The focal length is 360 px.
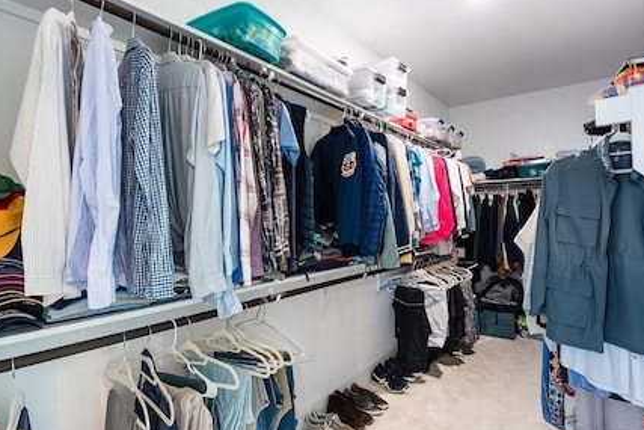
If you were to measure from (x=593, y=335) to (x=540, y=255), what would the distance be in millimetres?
339

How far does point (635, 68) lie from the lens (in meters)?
1.38

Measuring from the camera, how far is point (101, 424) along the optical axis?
50.8 inches

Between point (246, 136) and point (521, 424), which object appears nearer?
point (246, 136)

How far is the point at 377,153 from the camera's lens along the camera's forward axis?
7.14 ft

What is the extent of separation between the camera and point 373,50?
126 inches

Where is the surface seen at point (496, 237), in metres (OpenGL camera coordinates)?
(1.96, -0.25, -4.18)

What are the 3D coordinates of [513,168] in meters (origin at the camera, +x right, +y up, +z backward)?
(2.13, 0.53, -4.15)

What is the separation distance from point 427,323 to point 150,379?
2291 millimetres

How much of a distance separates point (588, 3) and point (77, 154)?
10.7 ft

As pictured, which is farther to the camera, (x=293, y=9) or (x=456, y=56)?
(x=456, y=56)

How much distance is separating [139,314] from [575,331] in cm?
160

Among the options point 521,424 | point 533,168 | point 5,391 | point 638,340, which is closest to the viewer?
point 5,391

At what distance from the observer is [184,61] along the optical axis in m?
1.28

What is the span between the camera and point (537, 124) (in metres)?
4.54

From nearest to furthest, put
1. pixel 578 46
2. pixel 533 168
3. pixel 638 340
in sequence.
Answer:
pixel 638 340, pixel 578 46, pixel 533 168

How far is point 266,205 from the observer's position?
4.58 feet

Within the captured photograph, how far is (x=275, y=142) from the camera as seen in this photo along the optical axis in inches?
58.9

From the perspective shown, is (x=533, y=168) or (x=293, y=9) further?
(x=533, y=168)

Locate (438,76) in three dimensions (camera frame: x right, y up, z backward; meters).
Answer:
(1.22, 1.48, -3.91)

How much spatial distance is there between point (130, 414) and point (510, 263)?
159 inches

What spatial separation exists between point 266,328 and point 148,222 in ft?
3.59

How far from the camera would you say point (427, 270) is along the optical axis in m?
3.52
